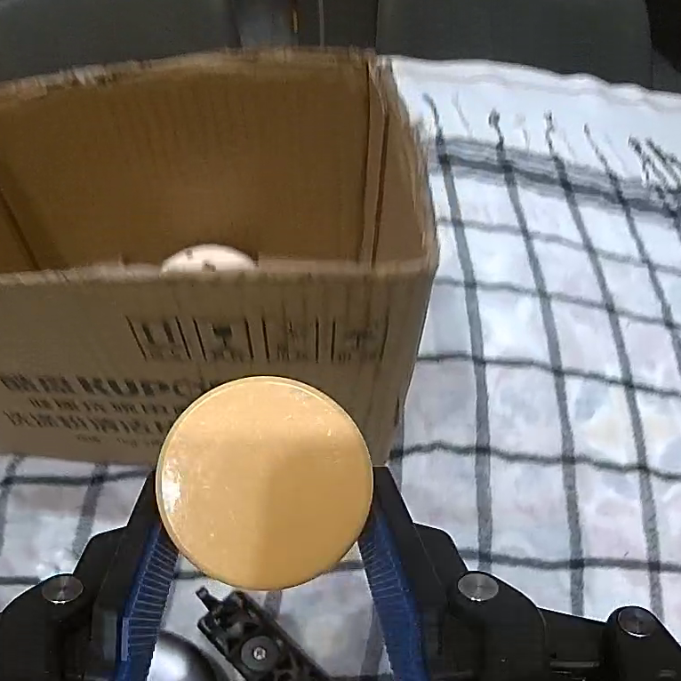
How broad is the round tan lid at <266, 468>? (Unit: centimeters) Round it. Digits only. -> 4
Range to the cardboard box at <172, 155>? (Unit: centimeters) Round it. Digits only. -> 28
